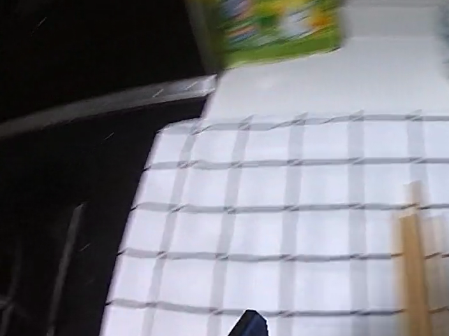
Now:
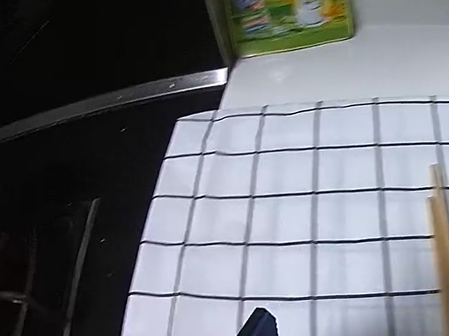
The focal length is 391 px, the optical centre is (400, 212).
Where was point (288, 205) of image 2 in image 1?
[265, 219]
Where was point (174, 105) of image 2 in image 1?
[157, 114]
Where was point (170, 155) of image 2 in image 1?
[150, 165]
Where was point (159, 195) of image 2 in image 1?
[139, 204]
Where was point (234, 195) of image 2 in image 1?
[212, 206]
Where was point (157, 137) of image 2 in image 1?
[139, 146]
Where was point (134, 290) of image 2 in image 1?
[112, 299]
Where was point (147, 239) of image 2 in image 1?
[125, 249]
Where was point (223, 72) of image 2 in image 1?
[208, 82]
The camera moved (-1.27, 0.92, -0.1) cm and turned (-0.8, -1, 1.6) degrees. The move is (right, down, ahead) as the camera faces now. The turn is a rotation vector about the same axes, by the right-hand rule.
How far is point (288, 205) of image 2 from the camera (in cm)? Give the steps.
In image 1: (265, 219)
Lens distortion: too large to triangulate
Estimated depth ~ 27.0 cm
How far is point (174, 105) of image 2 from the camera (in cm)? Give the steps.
In image 1: (157, 114)
Lens distortion: too large to triangulate
Estimated depth ~ 33.3 cm
